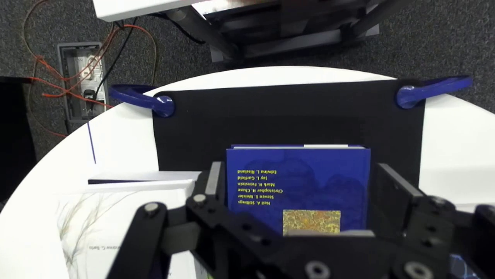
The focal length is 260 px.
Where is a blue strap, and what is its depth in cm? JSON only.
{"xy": [411, 94], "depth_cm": 33.2}
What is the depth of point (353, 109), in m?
0.355
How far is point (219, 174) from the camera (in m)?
0.142
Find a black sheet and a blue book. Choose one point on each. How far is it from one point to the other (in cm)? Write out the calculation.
Black sheet: at (348, 112), depth ≈ 35.6 cm
Blue book: at (298, 184), depth ≈ 34.5 cm
Difference in the image plane ≈ 11.7 cm
Depth difference = 35.6 - 34.5 = 1.1 cm
Straight-line distance = √(difference in the image plane² + depth difference²) = √(11.7² + 1.1²) = 11.8 cm
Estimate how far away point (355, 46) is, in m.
1.014
